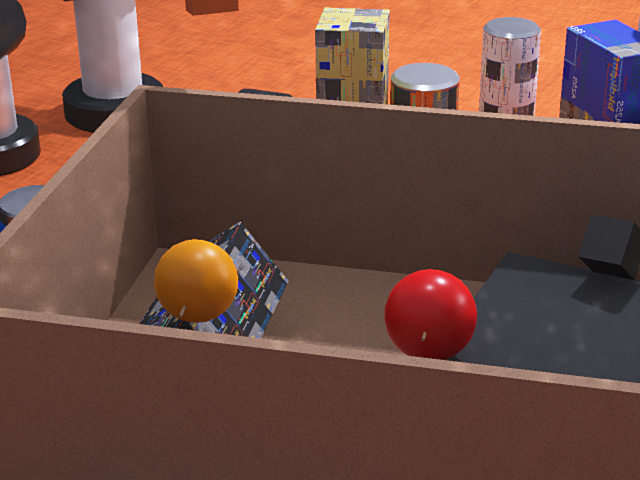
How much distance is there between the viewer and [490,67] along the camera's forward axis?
145.8 cm

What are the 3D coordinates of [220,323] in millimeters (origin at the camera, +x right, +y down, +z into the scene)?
(-78, 65, 994)

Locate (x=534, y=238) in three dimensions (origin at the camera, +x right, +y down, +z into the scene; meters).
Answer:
(0.195, -0.001, 1.153)

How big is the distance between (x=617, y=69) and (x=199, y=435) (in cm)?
63.8

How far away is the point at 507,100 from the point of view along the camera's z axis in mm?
1466

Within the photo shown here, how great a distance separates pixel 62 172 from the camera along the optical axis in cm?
101.9

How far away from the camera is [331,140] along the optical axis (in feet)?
3.78

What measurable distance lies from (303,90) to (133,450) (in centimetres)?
82.8

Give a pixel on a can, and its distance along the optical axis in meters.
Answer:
[509, 66], 1.446 meters

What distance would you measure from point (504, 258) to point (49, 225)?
38.7 centimetres

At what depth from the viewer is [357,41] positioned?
1283 millimetres

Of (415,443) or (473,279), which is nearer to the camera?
(415,443)

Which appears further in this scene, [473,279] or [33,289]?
[473,279]

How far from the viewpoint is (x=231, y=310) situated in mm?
1015

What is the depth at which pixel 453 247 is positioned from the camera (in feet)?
3.86

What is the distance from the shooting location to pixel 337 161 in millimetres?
1161

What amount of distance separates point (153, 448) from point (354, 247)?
39.7 centimetres

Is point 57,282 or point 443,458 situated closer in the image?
point 443,458
